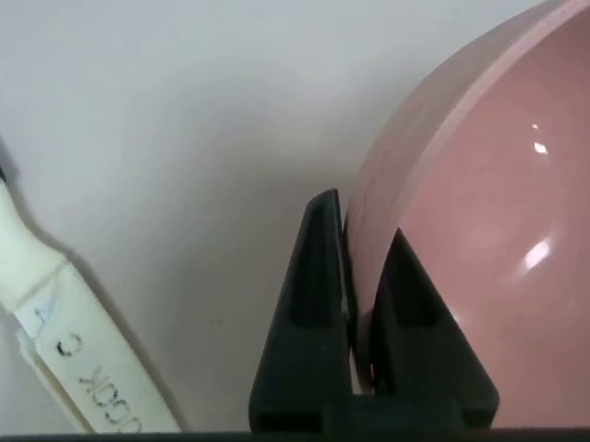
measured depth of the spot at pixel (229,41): 20cm
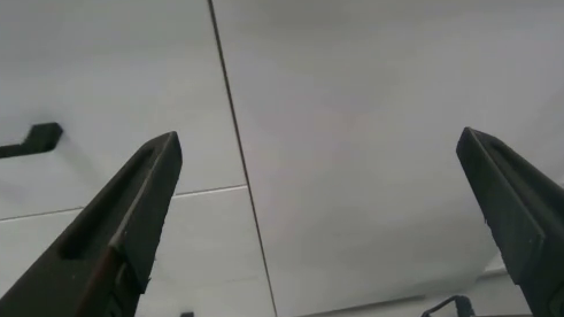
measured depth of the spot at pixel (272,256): 50cm
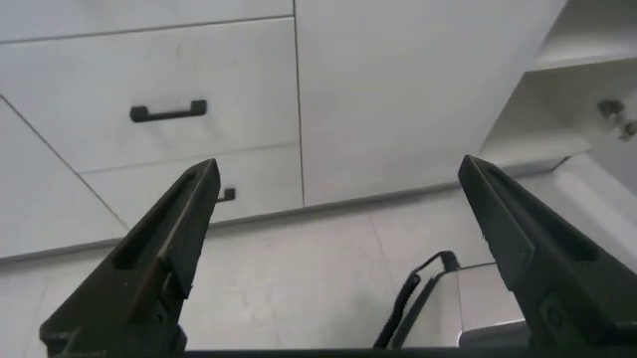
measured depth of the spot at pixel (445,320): 47cm
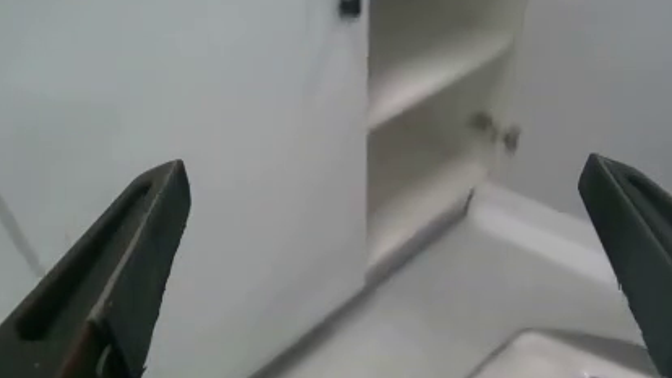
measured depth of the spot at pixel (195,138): 49cm
